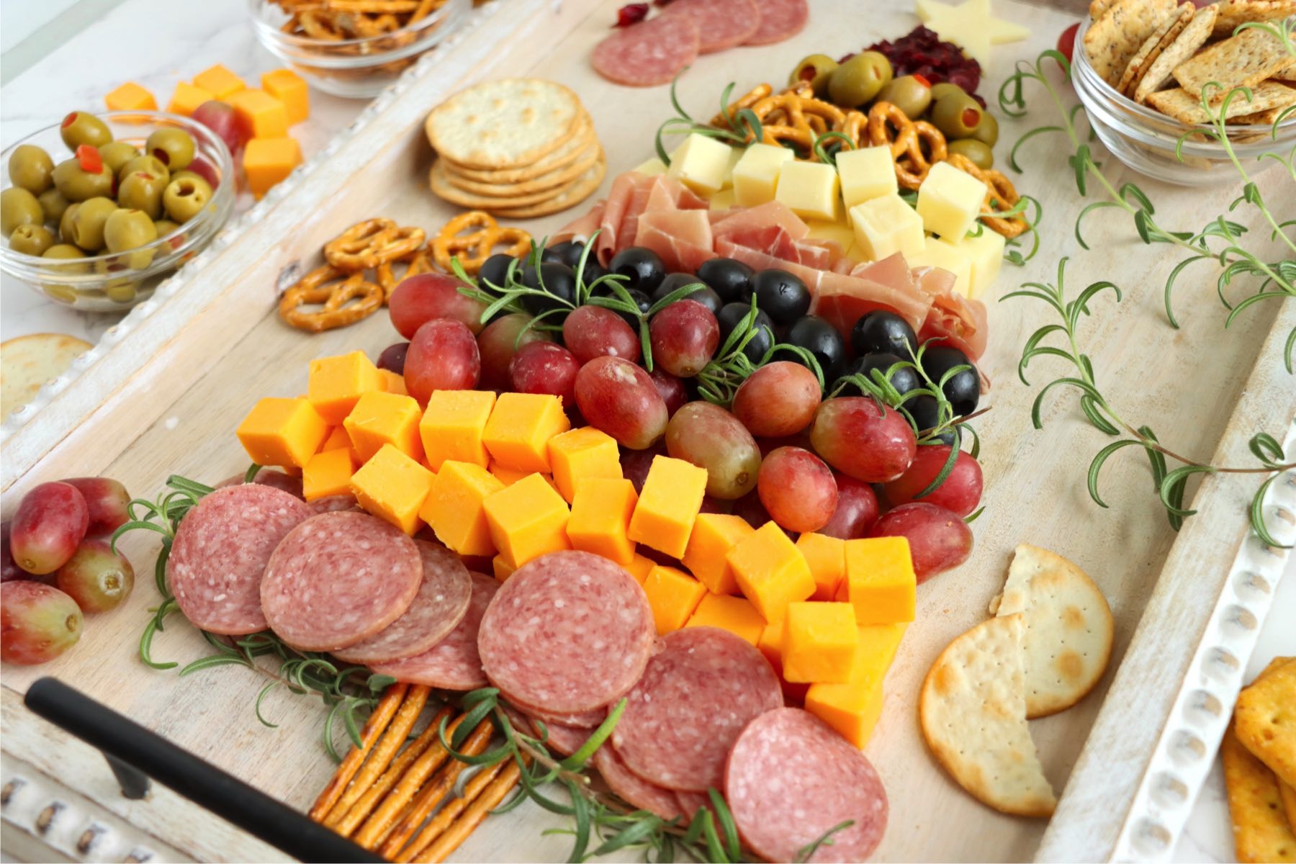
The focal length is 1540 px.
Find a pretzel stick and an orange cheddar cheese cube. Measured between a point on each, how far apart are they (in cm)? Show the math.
Pretzel stick: at (359, 752), depth ≈ 38.3 cm
Orange cheddar cheese cube: at (669, 505), depth ≈ 39.1 cm
Gap across the image ≈ 9.8 cm
Depth gap = 39.1 − 38.3 = 0.8 cm
Straight-line distance = √(gap across the image² + depth gap²) = √(9.8² + 0.8²) = 9.8 cm
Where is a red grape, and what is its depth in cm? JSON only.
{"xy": [863, 438], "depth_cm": 40.3}
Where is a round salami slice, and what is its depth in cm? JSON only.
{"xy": [567, 632], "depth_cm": 37.9}
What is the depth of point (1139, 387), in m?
0.460
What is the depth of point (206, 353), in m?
0.484
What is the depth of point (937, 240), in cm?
48.3
